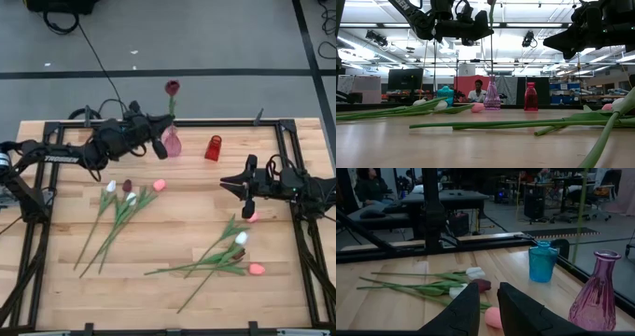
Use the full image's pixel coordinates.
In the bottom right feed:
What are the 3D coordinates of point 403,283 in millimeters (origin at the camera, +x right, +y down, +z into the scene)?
(-211, 80, 491)

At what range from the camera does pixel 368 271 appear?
21.68 inches

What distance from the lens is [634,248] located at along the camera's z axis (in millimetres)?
2869

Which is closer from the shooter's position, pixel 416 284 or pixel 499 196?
pixel 416 284

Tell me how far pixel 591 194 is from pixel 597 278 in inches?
201.97

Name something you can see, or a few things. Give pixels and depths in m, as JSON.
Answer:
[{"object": "teal vase", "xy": [542, 262], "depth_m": 0.480}]

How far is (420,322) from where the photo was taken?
360 millimetres

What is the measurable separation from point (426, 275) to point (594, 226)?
424.8 centimetres

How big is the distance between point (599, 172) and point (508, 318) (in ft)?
18.309

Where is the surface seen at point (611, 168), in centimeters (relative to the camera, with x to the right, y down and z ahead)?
(274.1, -181.7, 451.2)

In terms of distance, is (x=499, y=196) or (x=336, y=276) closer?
(x=336, y=276)

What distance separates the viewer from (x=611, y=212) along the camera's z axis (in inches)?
183.89

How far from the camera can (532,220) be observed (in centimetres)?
446.1

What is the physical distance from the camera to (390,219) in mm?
948

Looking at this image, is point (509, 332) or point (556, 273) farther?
point (556, 273)

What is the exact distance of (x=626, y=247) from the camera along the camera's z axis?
2.785 meters

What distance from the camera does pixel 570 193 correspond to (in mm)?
4577

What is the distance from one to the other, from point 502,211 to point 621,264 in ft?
10.689
